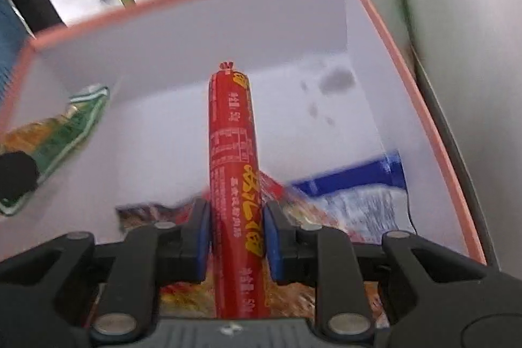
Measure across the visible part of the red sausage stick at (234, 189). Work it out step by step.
Actual size ~ 1.7 cm
Edges: (209, 191), (260, 188)
Size in the image = sqrt((260 - 209)**2 + (191 - 188)**2) = 51 px
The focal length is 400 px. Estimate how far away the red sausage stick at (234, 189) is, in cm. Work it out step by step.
Depth = focal length * actual size / size in the image = 400 * 1.7 / 51 = 13.3 cm
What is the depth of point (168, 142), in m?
0.351
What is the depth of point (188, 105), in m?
0.366
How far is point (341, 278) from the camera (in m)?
0.071
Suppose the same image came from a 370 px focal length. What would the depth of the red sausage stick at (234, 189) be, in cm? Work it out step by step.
Depth = focal length * actual size / size in the image = 370 * 1.7 / 51 = 12.3 cm
